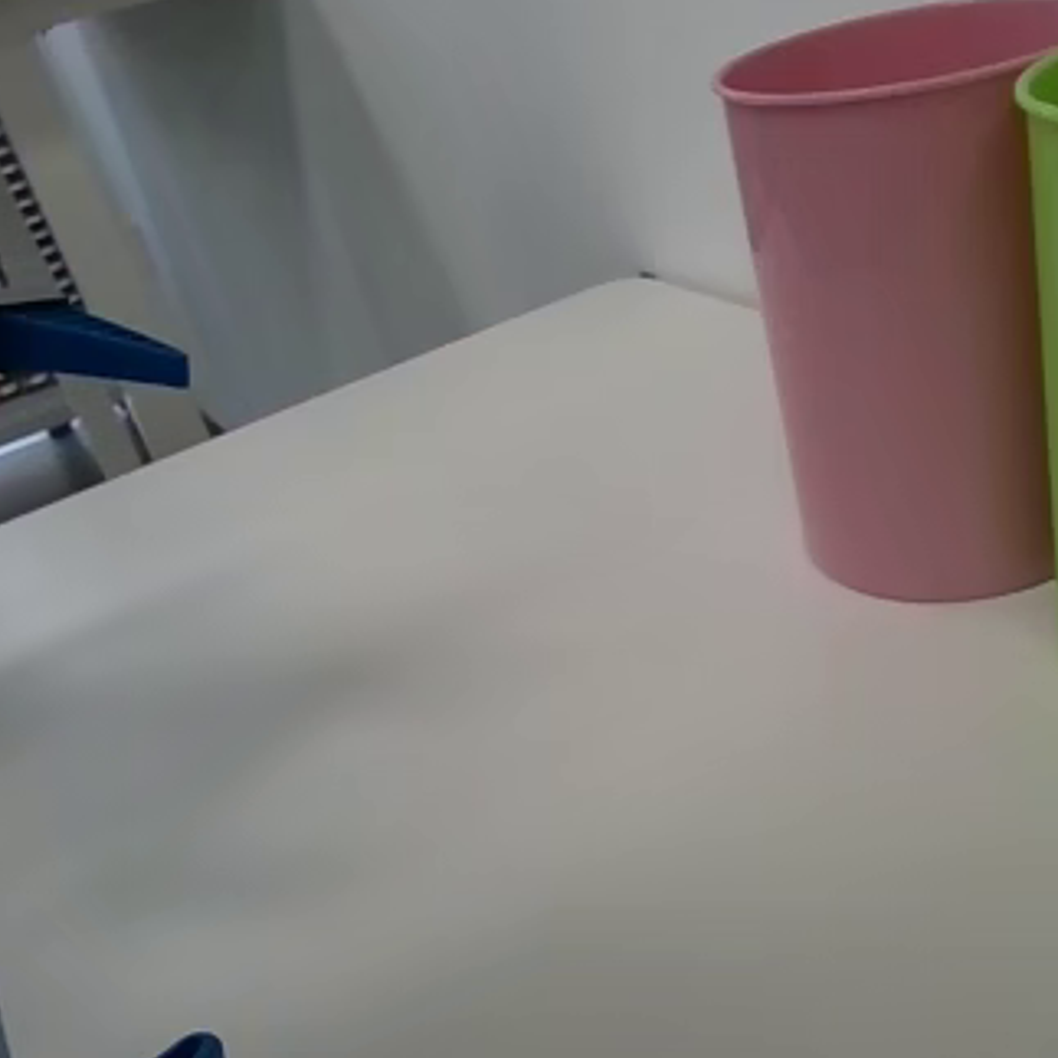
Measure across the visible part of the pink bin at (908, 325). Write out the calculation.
Physical span ≈ 26.5 cm
Opposite edges: (908, 11), (1023, 586)
Span in the image = √((1023 − 908)² + (586 − 11)²) = 586 px
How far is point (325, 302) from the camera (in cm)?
185.1
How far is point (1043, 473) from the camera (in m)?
0.552
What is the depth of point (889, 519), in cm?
57.0
